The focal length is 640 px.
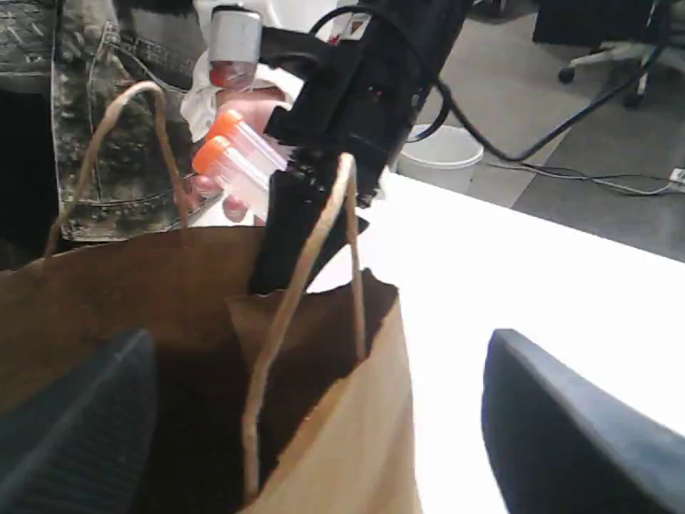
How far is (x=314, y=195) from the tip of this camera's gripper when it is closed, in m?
0.206

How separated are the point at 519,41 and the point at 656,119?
1174mm

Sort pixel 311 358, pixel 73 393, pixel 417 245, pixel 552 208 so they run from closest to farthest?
pixel 73 393, pixel 311 358, pixel 417 245, pixel 552 208

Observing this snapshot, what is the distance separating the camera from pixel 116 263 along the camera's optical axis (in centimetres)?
31.8

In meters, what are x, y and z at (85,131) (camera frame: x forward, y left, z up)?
(0.642, 0.262, 0.128)

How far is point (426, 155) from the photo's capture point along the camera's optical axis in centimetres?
198.7

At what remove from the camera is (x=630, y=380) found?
1.970ft

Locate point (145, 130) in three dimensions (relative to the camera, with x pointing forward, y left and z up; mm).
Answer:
(659, 206, 132)

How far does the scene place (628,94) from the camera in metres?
3.290

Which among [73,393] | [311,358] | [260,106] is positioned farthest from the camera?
[260,106]

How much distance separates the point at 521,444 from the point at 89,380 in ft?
0.220

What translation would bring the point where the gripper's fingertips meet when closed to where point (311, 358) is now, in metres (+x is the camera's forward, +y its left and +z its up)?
(0.156, 0.009, -0.021)

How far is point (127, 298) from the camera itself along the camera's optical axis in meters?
0.326

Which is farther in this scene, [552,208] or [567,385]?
[552,208]

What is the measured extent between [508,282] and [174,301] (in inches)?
18.16

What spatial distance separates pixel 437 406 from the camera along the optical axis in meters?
0.567

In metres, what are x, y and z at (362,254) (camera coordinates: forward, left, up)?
(0.741, -0.023, 0.003)

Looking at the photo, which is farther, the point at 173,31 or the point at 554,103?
the point at 554,103

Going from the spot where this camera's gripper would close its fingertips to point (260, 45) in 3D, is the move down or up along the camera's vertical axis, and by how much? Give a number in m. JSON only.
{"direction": "up", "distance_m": 0.124}

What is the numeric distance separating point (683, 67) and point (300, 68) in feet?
11.805

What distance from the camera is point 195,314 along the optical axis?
343 millimetres

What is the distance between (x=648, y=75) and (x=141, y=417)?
3.875 metres

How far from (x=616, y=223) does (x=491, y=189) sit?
0.458 metres

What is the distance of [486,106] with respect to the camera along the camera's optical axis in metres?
3.167

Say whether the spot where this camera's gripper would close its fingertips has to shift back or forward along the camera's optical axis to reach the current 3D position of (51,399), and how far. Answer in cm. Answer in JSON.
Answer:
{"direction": "back", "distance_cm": 3.5}

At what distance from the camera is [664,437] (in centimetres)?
8.3
